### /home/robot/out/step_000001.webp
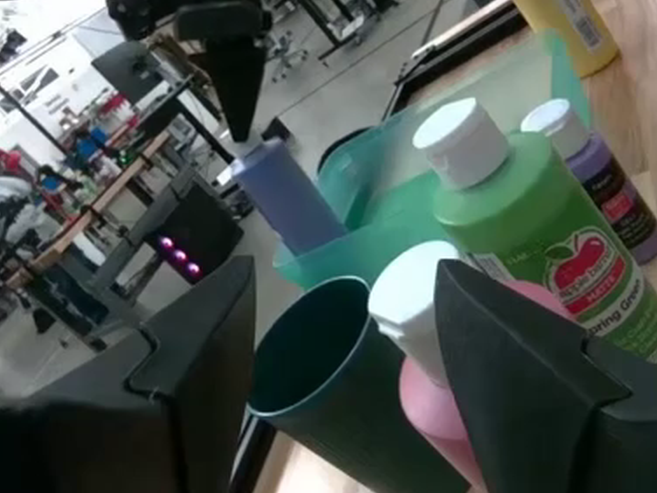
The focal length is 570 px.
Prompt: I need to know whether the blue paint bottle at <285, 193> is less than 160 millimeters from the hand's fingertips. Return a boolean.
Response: false

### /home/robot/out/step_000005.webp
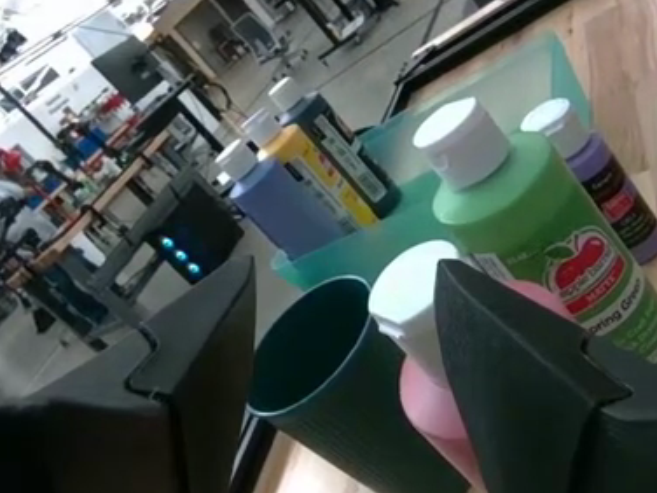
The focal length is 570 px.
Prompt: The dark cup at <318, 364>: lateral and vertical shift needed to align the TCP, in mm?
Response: 3 to the left / 136 down

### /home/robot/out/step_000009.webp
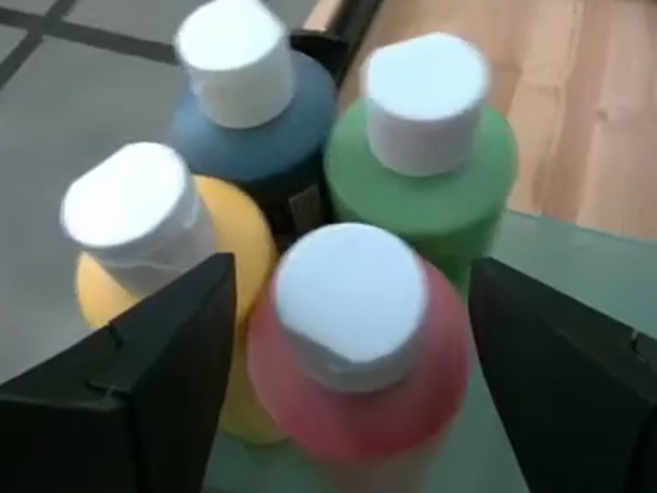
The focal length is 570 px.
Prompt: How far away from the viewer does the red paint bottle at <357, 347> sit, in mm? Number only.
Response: 97

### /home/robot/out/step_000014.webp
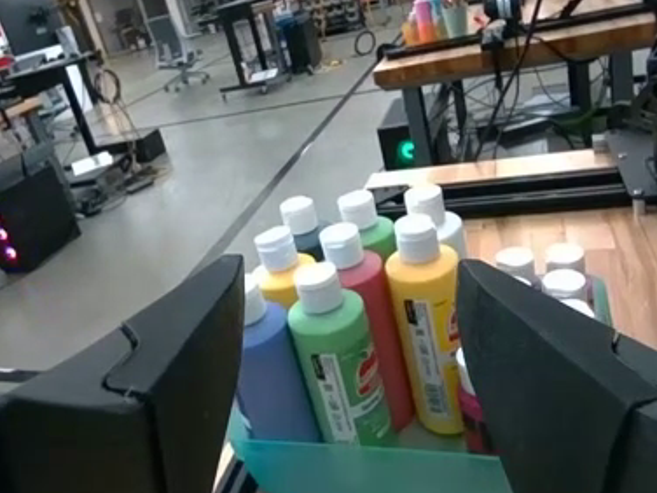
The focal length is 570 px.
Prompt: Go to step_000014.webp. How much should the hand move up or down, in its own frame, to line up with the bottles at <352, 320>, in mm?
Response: 132 down

